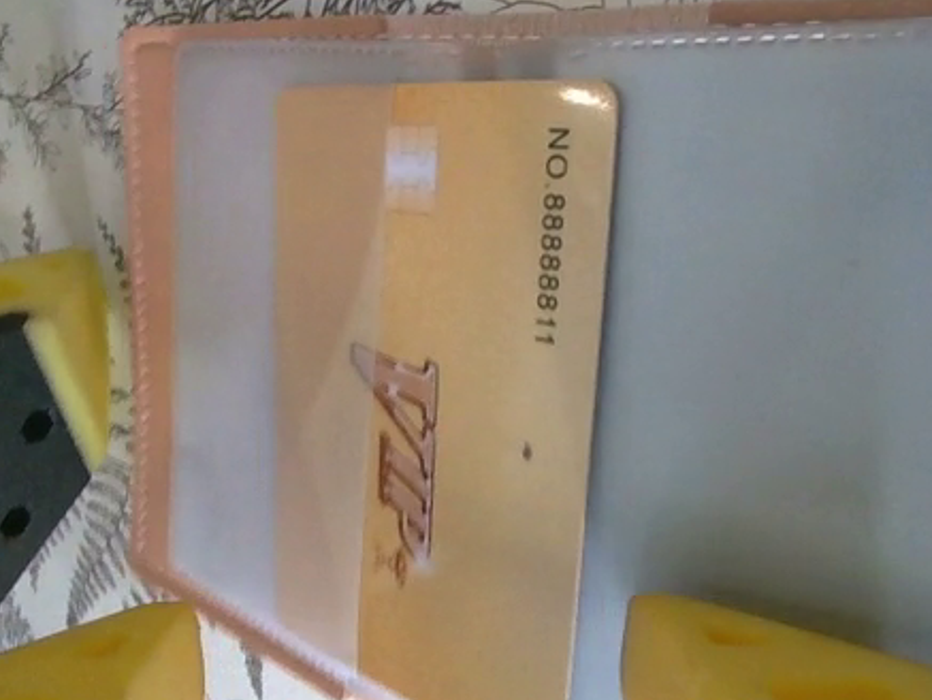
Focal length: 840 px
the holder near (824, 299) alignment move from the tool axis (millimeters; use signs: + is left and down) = -41, -39
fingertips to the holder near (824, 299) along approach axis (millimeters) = 6
